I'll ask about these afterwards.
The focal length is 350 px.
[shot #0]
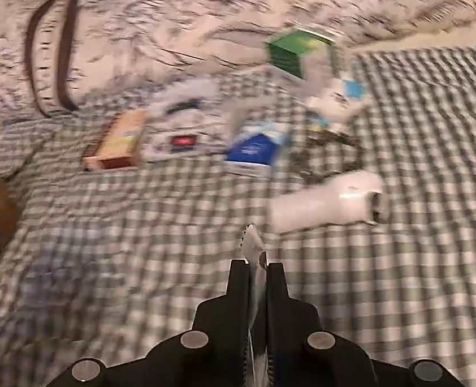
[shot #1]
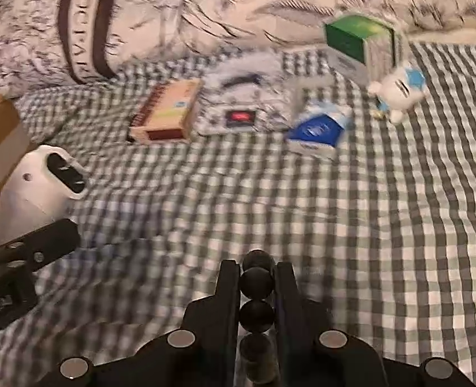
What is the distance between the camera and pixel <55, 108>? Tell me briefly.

Its depth is about 55.6 centimeters.

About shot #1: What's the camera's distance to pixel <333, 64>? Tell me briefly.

That's 45.2 centimeters.

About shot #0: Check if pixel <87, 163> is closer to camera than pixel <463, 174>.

no

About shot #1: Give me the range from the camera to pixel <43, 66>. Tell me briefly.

It's roughly 60.3 centimeters from the lens.

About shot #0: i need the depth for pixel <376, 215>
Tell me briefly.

About 27.2 centimeters from the camera.

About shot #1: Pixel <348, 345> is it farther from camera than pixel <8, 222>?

no

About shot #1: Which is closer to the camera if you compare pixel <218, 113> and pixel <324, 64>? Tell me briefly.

Going with pixel <218, 113>.

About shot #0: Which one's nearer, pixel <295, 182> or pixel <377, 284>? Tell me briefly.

The nearer one is pixel <377, 284>.

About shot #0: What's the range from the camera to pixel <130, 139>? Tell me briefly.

Roughly 43.2 centimeters from the viewpoint.

